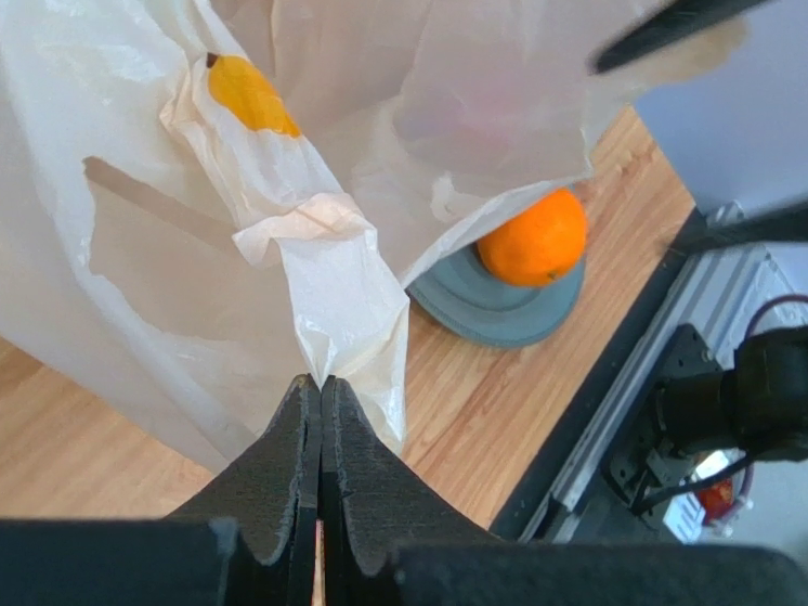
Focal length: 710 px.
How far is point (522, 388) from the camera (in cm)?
51.8
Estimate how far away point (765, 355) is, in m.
0.49
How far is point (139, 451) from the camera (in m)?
0.36
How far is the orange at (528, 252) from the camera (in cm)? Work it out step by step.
Physical span ≈ 7.3 cm
Endpoints: (494, 275), (585, 216)
Apparent span = sqrt((585 - 494)^2 + (275 - 216)^2) = 108 px
Depth = focal length * physical span / apparent span = 710 * 7.3 / 108 = 48.0 cm
